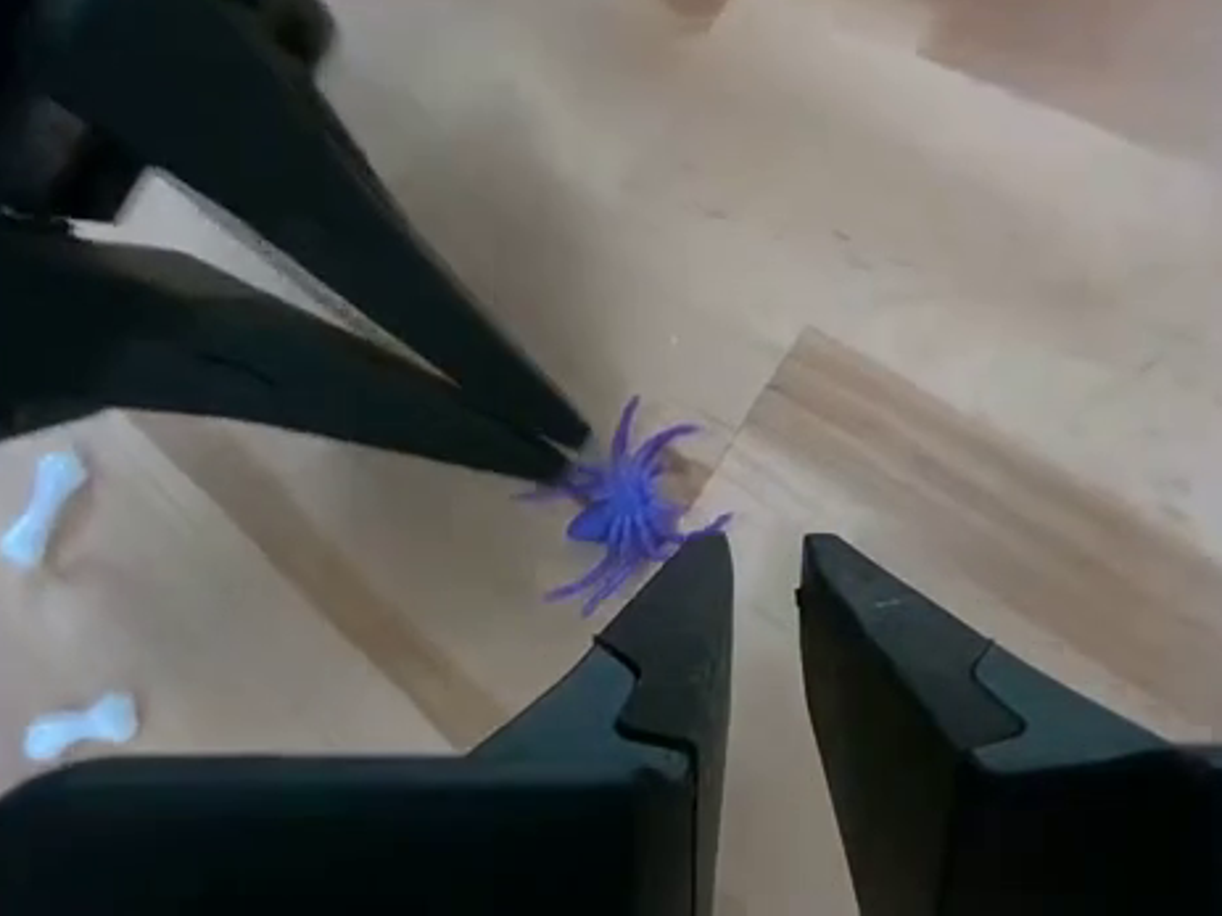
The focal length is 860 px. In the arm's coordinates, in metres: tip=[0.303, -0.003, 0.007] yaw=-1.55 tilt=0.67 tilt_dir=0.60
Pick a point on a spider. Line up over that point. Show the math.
Spider: pixel (626, 521)
Spot straight below the gripper: (813, 583)
Error right in the image ≈ -0.029 m
Error up in the image ≈ 0.010 m
Image right, in the arm's axes = (cos(yaw), sin(yaw)) = (cos(-1.55), sin(-1.55)) = (0.021, -1.000)
Image up, in the arm's axes = (-sin(yaw), cos(yaw)) = (1.000, 0.021)
Move = error right * image right + error up * image up = -0.029 * (0.021, -1.000) + 0.010 * (1.000, 0.021) = (0.009, 0.029) m
Target = tip + move = (0.303, -0.003) + (0.009, 0.029) = (0.312, 0.026) m
Distance to move = sqrt(0.009^2 + 0.029^2) = 0.030 m
Lined up before moving (within 0.02 m)? 0.030 >= 0.02, so no
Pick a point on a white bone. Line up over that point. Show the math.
White bone: pixel (62, 471)
Spot straight below the gripper: (813, 583)
Error right in the image ≈ -0.161 m
Error up in the image ≈ 0.024 m
Image right, in the arm's axes = (cos(yaw), sin(yaw)) = (cos(-1.55), sin(-1.55)) = (0.021, -1.000)
Image up, in the arm's axes = (-sin(yaw), cos(yaw)) = (1.000, 0.021)
Move = error right * image right + error up * image up = -0.161 * (0.021, -1.000) + 0.024 * (1.000, 0.021) = (0.021, 0.162) m
Target = tip + move = (0.303, -0.003) + (0.021, 0.162) = (0.324, 0.159) m
Distance to move = sqrt(0.021^2 + 0.162^2) = 0.163 m
Lined up before moving (within 0.02 m)? 0.163 >= 0.02, so no
